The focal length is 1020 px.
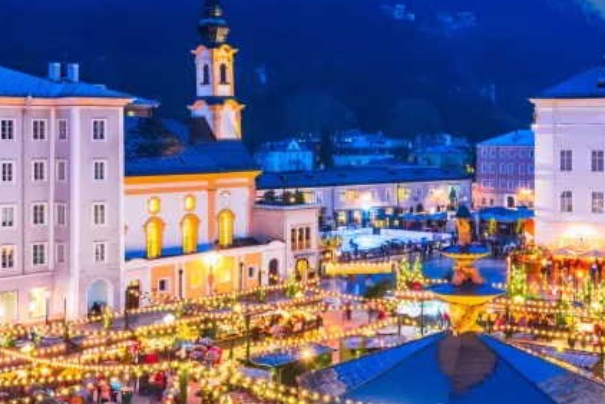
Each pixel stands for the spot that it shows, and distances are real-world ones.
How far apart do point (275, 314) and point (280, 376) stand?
15193 millimetres

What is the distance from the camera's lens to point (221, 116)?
2541 inches

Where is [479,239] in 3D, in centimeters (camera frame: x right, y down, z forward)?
(1286, 283, 7557)

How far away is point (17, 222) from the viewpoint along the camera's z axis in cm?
4549

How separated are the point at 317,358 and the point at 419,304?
13.6 m

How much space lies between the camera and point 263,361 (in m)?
33.5

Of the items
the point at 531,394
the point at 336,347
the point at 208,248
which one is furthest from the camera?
the point at 208,248

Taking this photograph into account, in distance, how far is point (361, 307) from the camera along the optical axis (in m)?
53.3

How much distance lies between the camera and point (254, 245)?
58.2m

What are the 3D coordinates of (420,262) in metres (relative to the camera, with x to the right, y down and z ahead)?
(6.87, 3.60, 60.19)

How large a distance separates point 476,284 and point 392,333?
49.5 feet

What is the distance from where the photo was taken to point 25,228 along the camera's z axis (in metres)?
45.7

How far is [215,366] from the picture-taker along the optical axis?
34329mm

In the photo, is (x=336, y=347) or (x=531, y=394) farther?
(x=336, y=347)

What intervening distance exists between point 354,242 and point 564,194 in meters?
14.1

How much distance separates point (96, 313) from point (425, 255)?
29.8 meters

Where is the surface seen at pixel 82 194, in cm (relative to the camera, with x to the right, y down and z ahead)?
(-1011, -35, 4646)

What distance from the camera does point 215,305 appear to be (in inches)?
1775

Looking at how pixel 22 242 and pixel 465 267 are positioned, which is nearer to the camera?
pixel 465 267

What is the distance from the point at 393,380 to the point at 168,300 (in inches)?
930

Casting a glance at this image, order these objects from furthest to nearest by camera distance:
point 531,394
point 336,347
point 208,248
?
1. point 208,248
2. point 336,347
3. point 531,394

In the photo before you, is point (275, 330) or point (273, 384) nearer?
point (273, 384)

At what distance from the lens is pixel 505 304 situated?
145 ft
